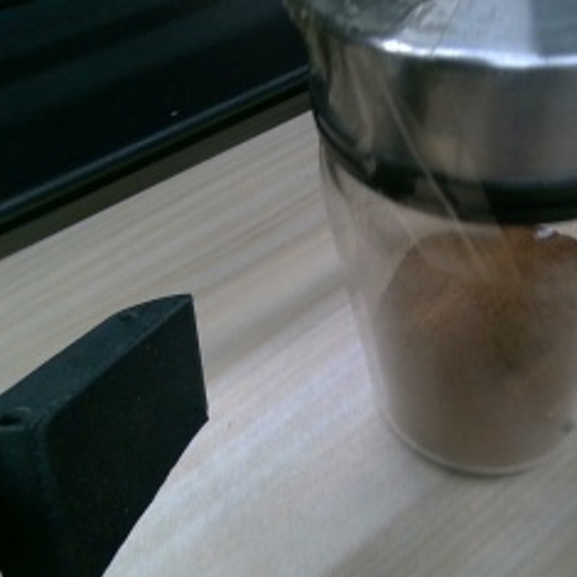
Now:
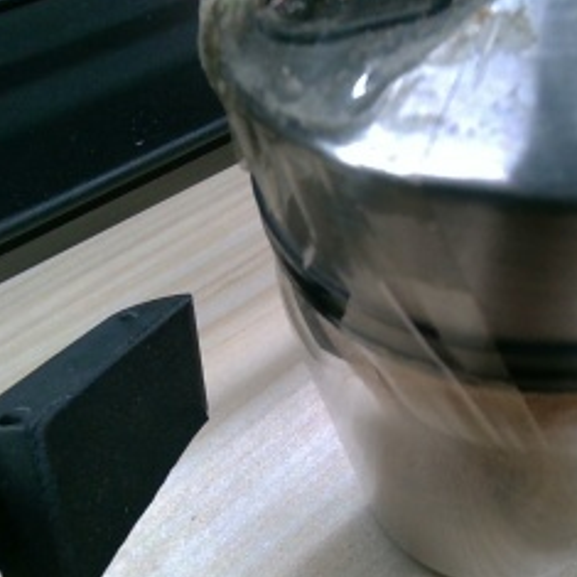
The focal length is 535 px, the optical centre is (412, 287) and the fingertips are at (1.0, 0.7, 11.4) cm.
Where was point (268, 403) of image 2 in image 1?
[293, 335]
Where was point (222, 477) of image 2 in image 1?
[254, 393]
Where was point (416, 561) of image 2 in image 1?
[420, 459]
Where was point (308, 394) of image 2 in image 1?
[327, 327]
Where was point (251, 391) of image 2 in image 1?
[278, 324]
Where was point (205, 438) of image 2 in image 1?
[237, 363]
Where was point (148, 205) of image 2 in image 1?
[183, 168]
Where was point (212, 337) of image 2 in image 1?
[240, 282]
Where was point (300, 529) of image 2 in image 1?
[321, 433]
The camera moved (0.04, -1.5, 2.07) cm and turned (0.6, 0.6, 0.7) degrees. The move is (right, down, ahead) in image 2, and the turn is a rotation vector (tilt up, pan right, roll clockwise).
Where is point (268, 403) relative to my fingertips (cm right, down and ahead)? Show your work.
Match in image 1: (293, 335)
Lens distortion: small
Corrected for the turn = (293, 335) rotated by (-0.6, -0.6, -0.7) degrees = (288, 342)
Disparity in y = 342 - 403 = -61 px
Pixels from centre = 342 - 287 = 55 px
Depth = (focal length * move down - pixels from centre * move ahead) / disparity = (535 * (-1.5) - 55 * 2.07) / (-61) = (-802.5 - 113.85) / (-61) = -916.35 / (-61) = 15.0 cm
Right of the camera = (x - centre x) * depth / focal length = (268 - 412) * 15.0 / 535 = -4.0 cm
Down from the camera = (y - centre y) * depth / focal length = (403 - 287) * 15.0 / 535 = 3.3 cm
Offset = (right, down, depth) - fingertips = (-4.0, 3.3, 15.0) - (1.0, 0.7, 11.4) = (-5.0, 2.6, 3.6) cm
Between the fingers? no
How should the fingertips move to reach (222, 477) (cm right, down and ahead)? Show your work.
Match in image 1: (254, 393)
Lens distortion: small
Corrected for the turn = (254, 393) rotated by (-0.6, -0.6, -0.7) degrees = (249, 401)
Disparity in y = 401 - 477 = -76 px
Pixels from centre = 401 - 287 = 114 px
Depth = (focal length * move down - pixels from centre * move ahead) / disparity = (535 * (-1.5) - 114 * 2.07) / (-76) = (-802.5 - 235.98) / (-76) = -1038.48 / (-76) = 13.7 cm
Right of the camera = (x - centre x) * depth / focal length = (222 - 412) * 13.7 / 535 = -4.9 cm
Down from the camera = (y - centre y) * depth / focal length = (477 - 287) * 13.7 / 535 = 4.9 cm
Offset = (right, down, depth) - fingertips = (-4.9, 4.9, 13.7) - (1.0, 0.7, 11.4) = (-5.9, 4.2, 2.3) cm
Between the fingers? no
